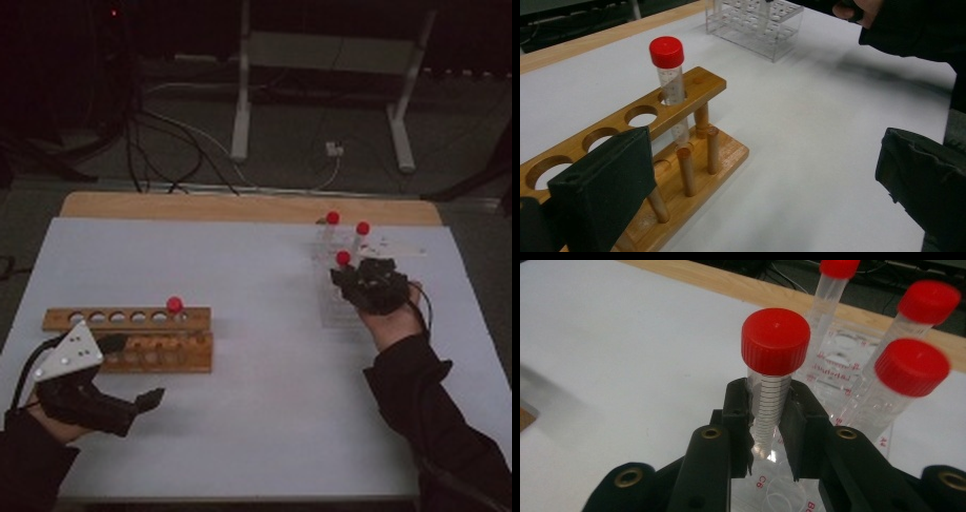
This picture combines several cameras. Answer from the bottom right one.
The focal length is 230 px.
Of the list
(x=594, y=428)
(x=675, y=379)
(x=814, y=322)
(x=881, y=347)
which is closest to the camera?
(x=881, y=347)

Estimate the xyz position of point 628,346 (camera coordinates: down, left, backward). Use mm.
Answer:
(-46, 135, -270)

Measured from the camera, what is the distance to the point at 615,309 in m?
0.32

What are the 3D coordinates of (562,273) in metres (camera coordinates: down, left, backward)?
(-0.188, 0.300, -0.379)

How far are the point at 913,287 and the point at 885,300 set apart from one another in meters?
1.58

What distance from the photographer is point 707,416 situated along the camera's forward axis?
0.21m

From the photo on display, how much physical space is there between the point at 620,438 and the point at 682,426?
54 mm

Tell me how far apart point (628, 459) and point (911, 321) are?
0.695 feet

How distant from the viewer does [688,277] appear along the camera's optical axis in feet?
1.33

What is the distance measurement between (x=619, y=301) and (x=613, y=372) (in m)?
0.14

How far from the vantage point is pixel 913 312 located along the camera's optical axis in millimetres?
106

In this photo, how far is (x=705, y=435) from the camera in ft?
0.23

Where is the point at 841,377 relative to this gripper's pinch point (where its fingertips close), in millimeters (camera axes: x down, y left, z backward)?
(-11, -56, -37)

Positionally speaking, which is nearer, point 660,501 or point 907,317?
point 660,501

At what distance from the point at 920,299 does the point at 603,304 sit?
1.192 feet

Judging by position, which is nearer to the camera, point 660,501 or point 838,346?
point 660,501

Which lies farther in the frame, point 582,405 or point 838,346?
point 582,405

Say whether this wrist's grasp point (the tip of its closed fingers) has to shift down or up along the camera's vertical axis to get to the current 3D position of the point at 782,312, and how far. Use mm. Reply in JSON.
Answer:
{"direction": "up", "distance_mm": 26}

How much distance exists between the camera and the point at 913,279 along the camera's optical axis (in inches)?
59.60

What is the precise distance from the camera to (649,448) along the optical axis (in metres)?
0.19

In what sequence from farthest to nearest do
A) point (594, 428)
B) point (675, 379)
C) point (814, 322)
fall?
point (675, 379) > point (594, 428) > point (814, 322)

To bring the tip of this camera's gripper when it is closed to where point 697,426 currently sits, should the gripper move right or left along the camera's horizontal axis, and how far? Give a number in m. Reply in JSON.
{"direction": "left", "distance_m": 0.049}

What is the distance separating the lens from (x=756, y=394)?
0.08 m

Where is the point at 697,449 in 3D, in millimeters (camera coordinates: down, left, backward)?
(17, 12, -62)

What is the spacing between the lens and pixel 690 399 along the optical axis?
222 mm

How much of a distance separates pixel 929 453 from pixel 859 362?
0.11 metres

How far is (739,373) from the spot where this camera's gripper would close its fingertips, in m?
0.13
